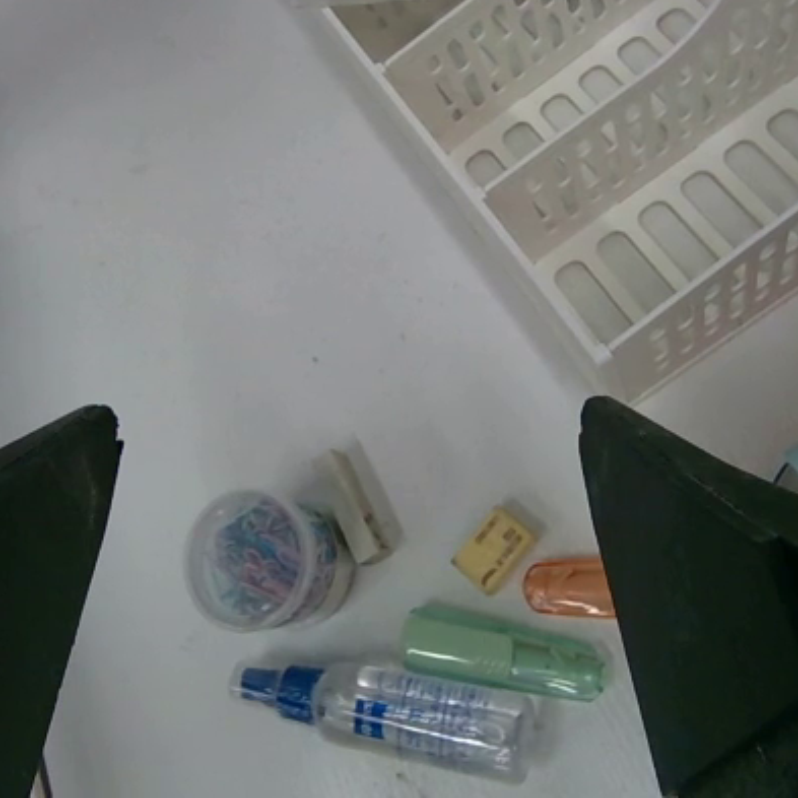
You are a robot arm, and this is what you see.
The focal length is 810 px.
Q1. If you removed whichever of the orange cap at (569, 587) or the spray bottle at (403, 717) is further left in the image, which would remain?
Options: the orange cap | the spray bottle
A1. the orange cap

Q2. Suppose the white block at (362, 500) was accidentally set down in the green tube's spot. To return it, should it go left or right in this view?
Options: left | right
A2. left

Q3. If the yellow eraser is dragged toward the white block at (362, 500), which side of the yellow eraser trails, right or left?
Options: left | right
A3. right

